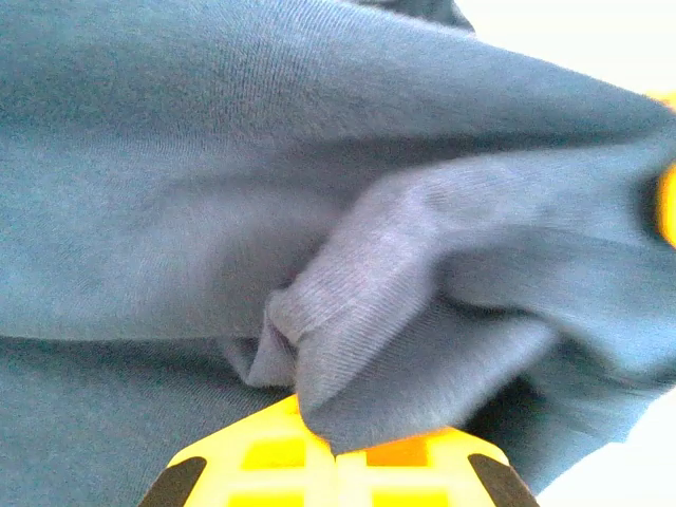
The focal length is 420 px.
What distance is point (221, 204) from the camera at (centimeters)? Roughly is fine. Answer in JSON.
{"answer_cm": 11}
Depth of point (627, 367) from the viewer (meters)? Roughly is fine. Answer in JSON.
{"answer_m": 0.08}
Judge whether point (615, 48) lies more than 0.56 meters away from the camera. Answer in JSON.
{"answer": false}
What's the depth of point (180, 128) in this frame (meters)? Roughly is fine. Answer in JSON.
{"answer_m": 0.11}
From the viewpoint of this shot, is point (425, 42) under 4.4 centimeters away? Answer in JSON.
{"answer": false}
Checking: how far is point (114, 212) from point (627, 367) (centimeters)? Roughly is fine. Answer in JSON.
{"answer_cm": 13}
